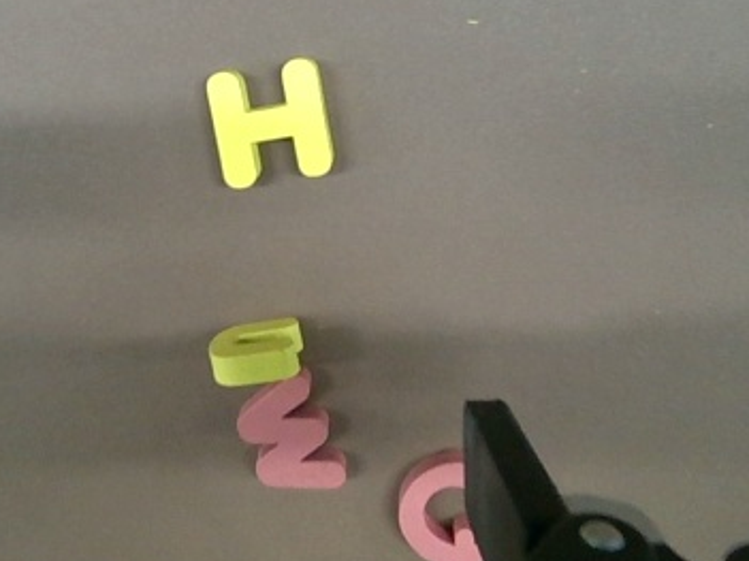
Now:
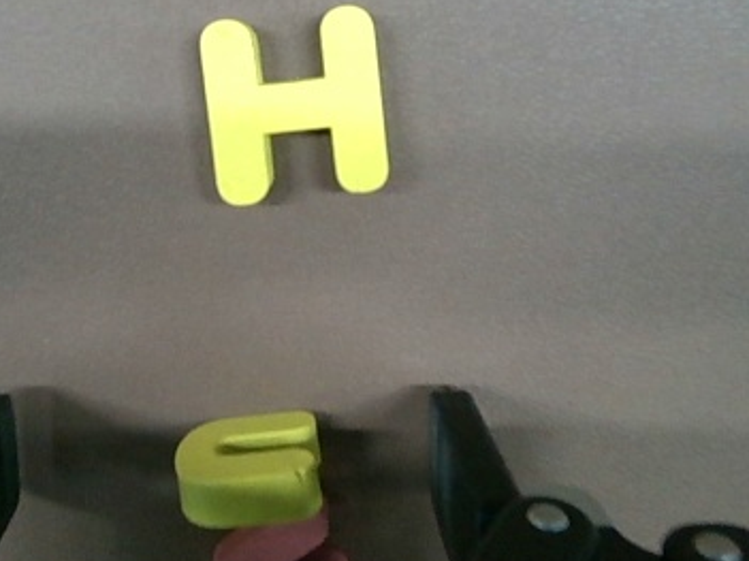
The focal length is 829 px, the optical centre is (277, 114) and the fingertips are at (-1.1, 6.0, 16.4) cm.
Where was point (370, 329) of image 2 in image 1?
[330, 262]
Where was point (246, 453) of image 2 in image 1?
[253, 343]
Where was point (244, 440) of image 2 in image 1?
[251, 336]
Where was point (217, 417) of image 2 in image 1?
[231, 320]
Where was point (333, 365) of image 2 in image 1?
[308, 284]
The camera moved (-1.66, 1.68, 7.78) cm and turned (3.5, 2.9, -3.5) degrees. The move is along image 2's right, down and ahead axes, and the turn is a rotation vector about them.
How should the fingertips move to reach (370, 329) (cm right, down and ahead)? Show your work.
Same point in image 1: (330, 262)
Lens distortion: small
With the camera's turn undone = (330, 262) rotated by (-3.5, -2.9, 3.5) degrees = (278, 316)
Shift in x = 278 - 370 = -92 px
Pixels from centre = 278 - 277 = 1 px
Depth = (focal length * move right - pixels from centre * move ahead) / shift = (829 * (-1.66) - 1 * 7.78) / (-92) = (-1376.14 - 7.78) / (-92) = -1383.92 / (-92) = 15.0 cm
Right of the camera = (x - centre x) * depth / focal length = (370 - 277) * 15.0 / 829 = 1.7 cm
Down from the camera = (y - centre y) * depth / focal length = (329 - 114) * 15.0 / 829 = 3.9 cm
From the fingertips = (right, down, depth) - fingertips = (1.7, 3.9, 15.0) - (-1.1, 6.0, 16.4) = (2.8, -2.1, -1.4) cm
Would the fingertips close on that exact spot? no
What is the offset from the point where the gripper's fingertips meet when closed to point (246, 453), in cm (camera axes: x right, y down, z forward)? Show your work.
Same point in image 1: (253, 343)
Lens distortion: small
With the camera's turn undone = (253, 343) rotated by (-3.5, -2.9, 3.5) degrees = (194, 396)
Shift in y = 396 - 453 = -57 px
Pixels from centre = 396 - 114 = 282 px
Depth = (focal length * move down - pixels from centre * move ahead) / shift = (829 * 1.68 - 282 * 7.78) / (-57) = (1392.72 - 2193.96) / (-57) = -801.24 / (-57) = 14.1 cm
Right of the camera = (x - centre x) * depth / focal length = (246 - 277) * 14.1 / 829 = -0.5 cm
Down from the camera = (y - centre y) * depth / focal length = (453 - 114) * 14.1 / 829 = 5.8 cm
From the fingertips = (right, down, depth) - fingertips = (-0.5, 5.8, 14.1) - (-1.1, 6.0, 16.4) = (0.6, -0.2, -2.3) cm
Would the fingertips close on that exact spot? yes
